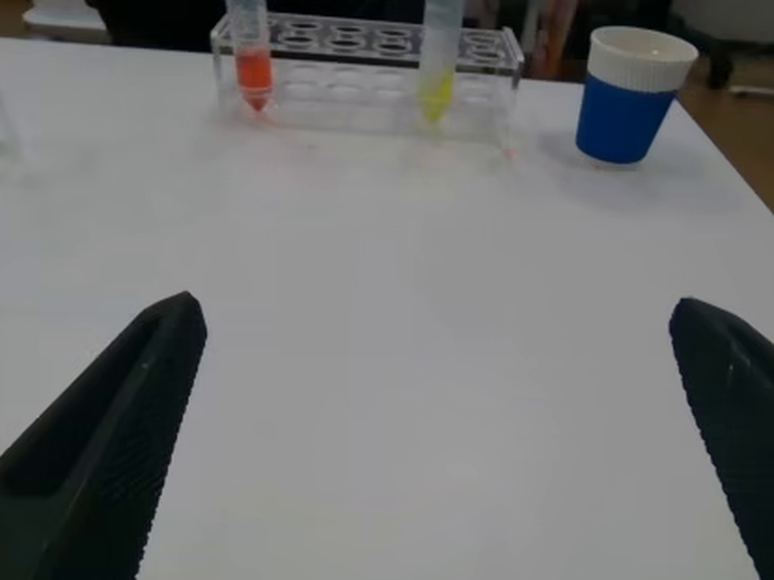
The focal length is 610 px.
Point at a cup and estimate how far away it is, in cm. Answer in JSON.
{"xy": [640, 58], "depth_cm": 42.7}
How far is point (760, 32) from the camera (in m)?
3.144
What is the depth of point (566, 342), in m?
0.339
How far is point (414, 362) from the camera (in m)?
0.318
